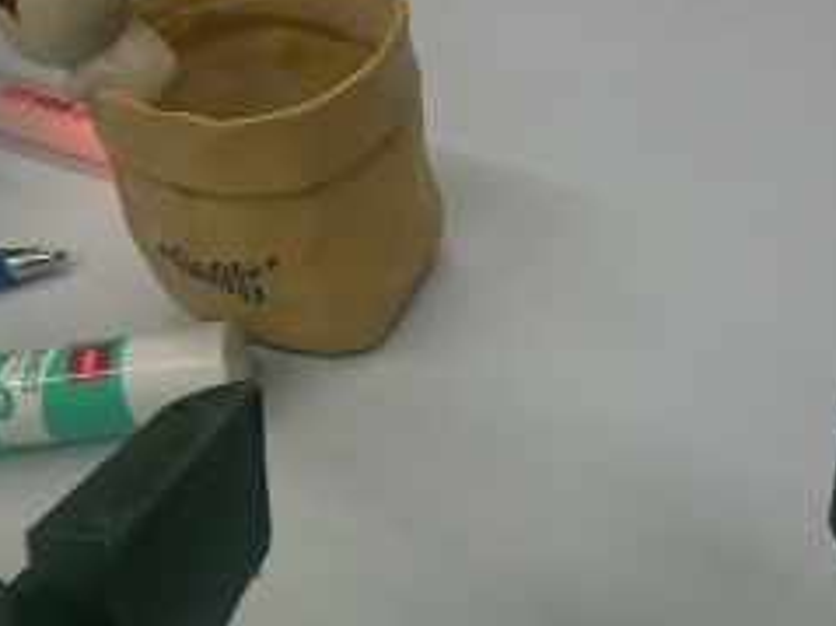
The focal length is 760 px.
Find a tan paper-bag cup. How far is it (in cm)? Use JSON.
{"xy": [267, 187], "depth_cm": 16.1}
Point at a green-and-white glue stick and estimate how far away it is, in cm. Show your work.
Pixel: (40, 396)
Edges: (39, 350), (51, 440)
Size in pixels = √((51 − 39)² + (440 − 350)²) = 91 px
Physical size ≈ 2.2 cm
Distance = focal length × physical size / size in pixels = 760 × 2.2 / 91 = 18.4 cm
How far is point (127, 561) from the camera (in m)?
0.06
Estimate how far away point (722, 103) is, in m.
0.27
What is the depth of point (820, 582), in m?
0.16
